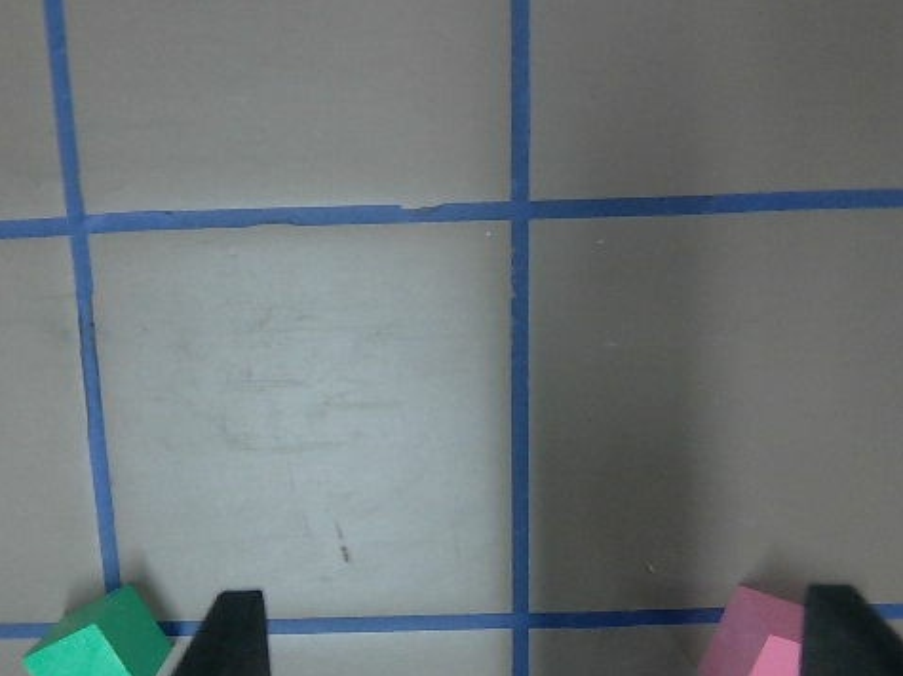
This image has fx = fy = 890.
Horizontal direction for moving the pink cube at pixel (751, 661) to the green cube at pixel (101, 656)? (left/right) left
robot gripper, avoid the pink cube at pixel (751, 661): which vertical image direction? up
